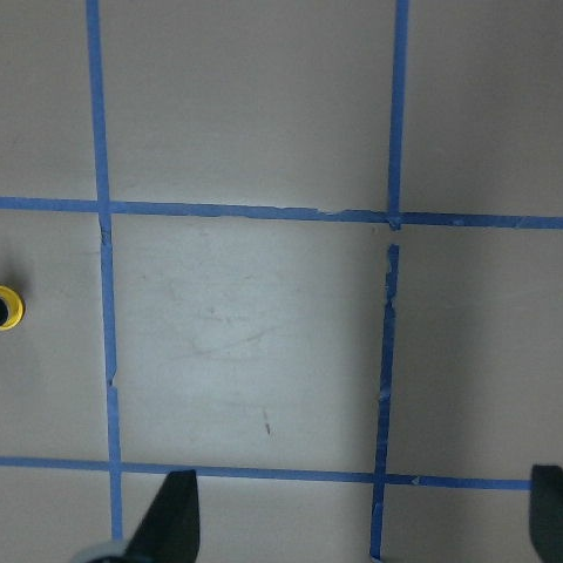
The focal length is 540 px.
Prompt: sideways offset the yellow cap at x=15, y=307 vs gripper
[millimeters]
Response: 270mm left

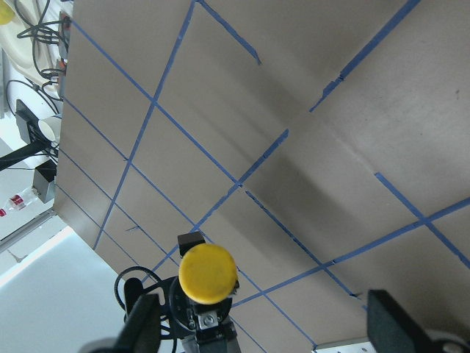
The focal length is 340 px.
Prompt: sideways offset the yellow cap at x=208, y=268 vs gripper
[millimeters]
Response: 40mm left

